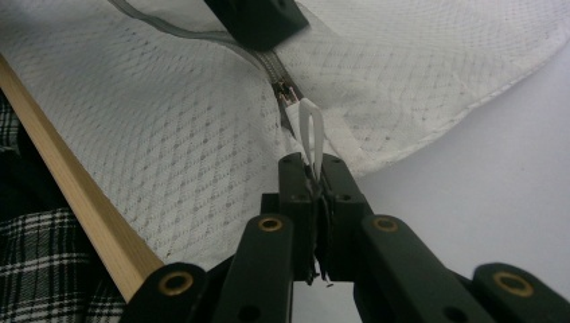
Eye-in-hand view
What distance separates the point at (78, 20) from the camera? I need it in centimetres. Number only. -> 21.8
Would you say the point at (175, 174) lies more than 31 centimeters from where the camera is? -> No
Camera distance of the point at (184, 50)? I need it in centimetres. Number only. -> 19.0
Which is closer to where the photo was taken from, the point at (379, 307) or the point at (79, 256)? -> point at (379, 307)
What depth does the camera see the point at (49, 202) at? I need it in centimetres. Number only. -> 22.4
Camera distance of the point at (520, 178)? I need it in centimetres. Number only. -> 18.0
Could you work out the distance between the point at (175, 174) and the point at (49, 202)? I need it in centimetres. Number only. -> 14.7
